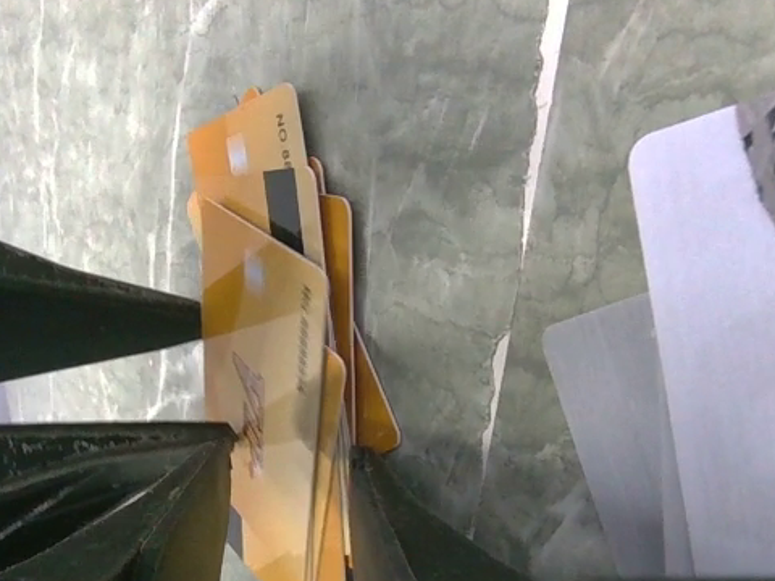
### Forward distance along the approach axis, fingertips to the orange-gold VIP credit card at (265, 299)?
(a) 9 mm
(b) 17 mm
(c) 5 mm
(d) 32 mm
d

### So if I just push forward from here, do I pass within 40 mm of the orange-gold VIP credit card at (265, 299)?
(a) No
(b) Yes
b

